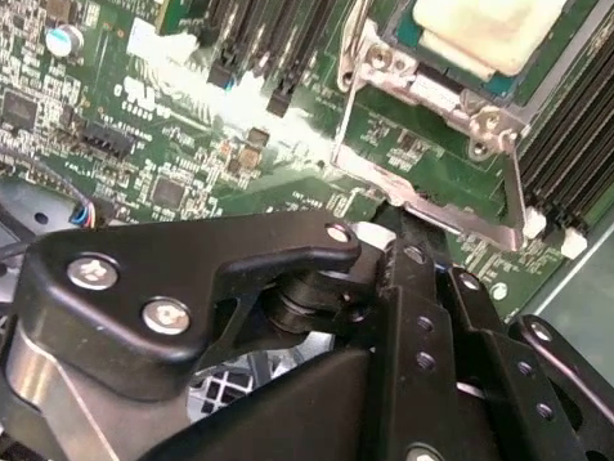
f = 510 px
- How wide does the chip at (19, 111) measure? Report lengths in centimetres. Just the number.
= 1.2
